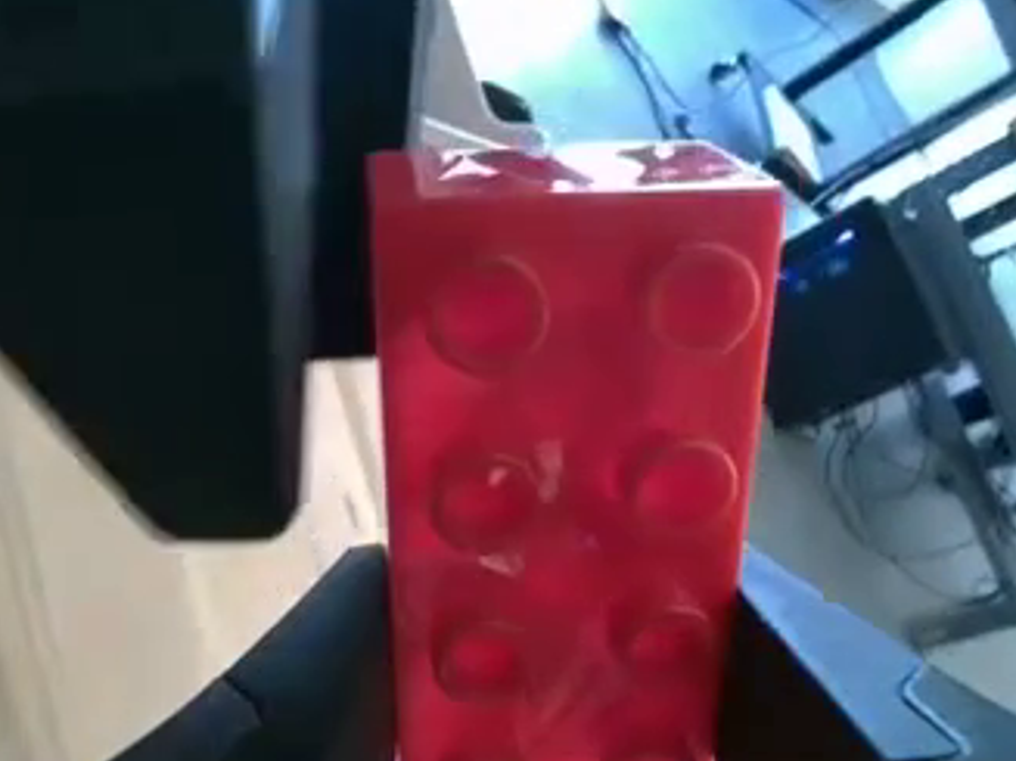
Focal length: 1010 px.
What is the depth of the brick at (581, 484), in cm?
8.7
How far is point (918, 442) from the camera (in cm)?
325.0
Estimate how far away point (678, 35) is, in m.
3.67
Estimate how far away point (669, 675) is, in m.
0.09
